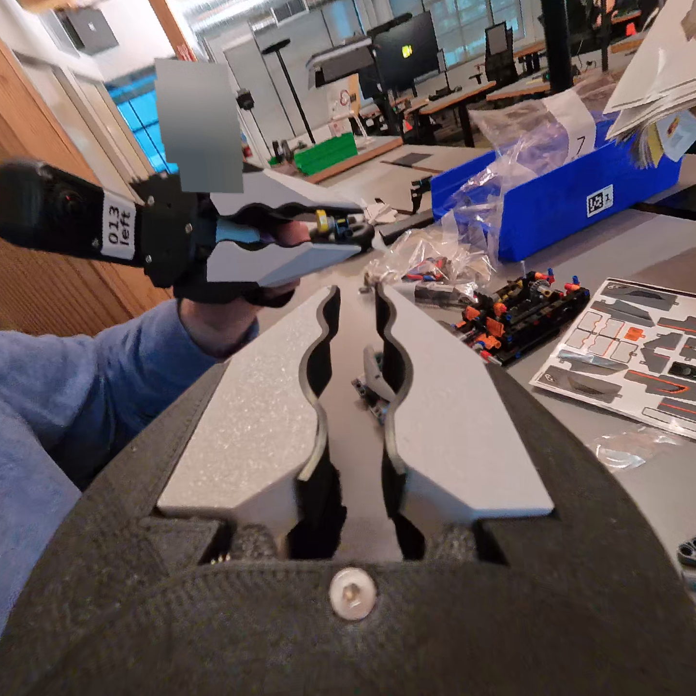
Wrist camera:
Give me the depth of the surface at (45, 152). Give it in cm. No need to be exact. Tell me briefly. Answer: 54 cm or so.
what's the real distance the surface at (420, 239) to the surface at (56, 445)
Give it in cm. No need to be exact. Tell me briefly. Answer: They're about 52 cm apart.
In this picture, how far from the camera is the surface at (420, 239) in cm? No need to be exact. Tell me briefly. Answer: I'd say 60 cm.
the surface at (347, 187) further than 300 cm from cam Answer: no
